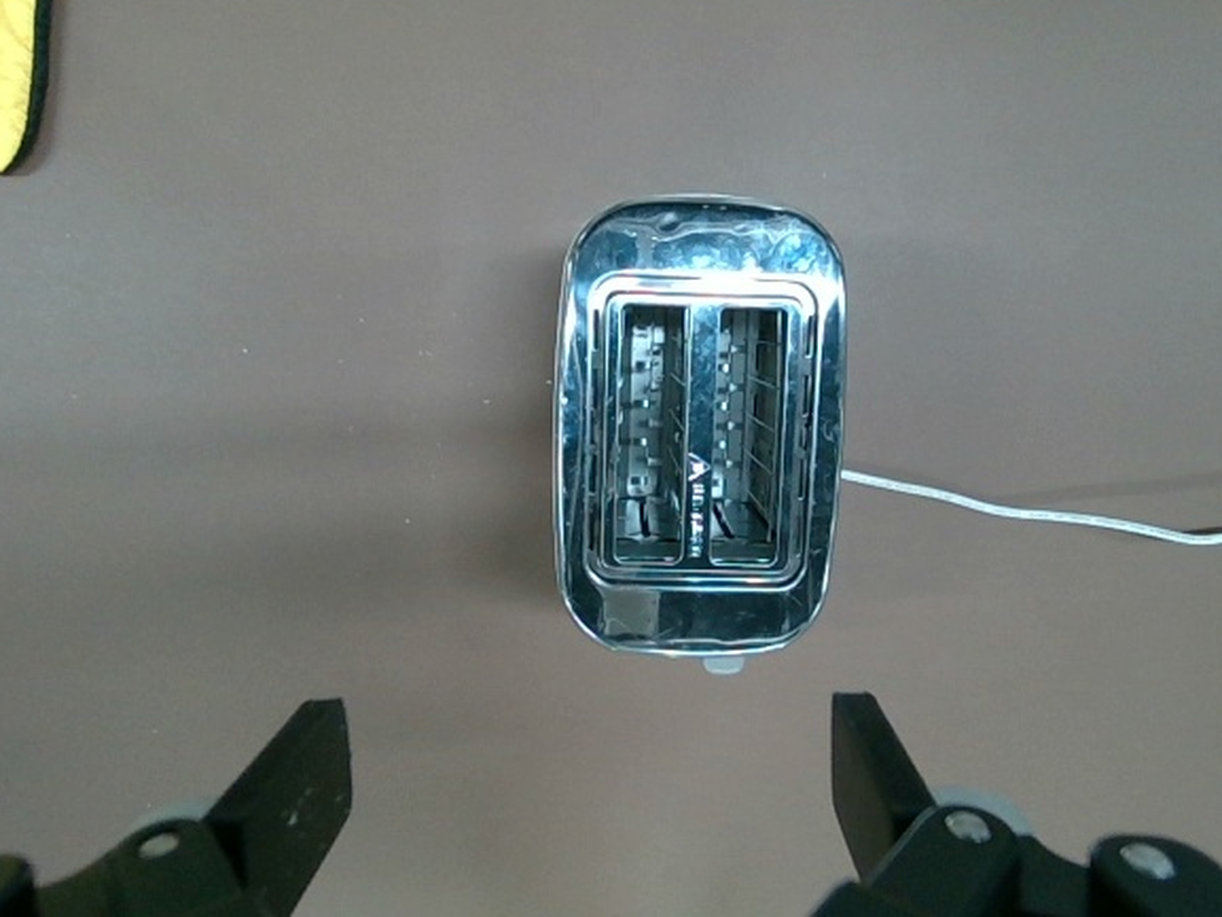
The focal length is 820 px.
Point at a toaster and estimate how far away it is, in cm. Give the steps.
Position in the image: (702, 450)
Opposite edges: (691, 654), (704, 197)
Size in pixels = √((704 − 691)² + (654 − 197)²) = 457 px
Physical size ≈ 24.8 cm
Depth = focal length × physical size ÷ size in pixels = 820 × 24.8 ÷ 457 = 44.5 cm
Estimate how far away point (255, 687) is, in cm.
63.1
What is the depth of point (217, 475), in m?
0.611
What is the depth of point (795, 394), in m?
0.440
